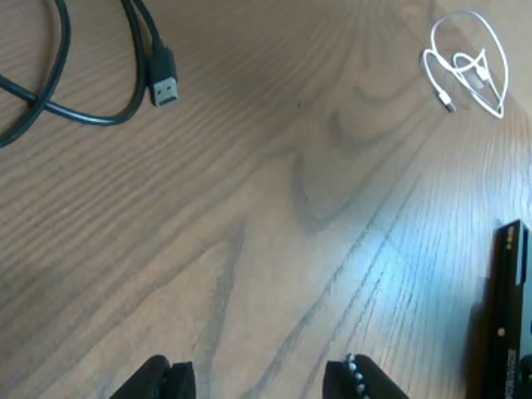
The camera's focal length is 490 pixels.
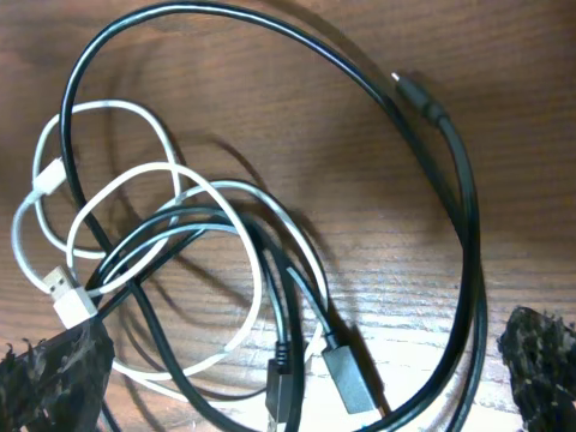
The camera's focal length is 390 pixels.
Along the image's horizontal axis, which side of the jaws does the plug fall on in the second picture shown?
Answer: left
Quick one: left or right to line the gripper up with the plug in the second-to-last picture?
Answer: left
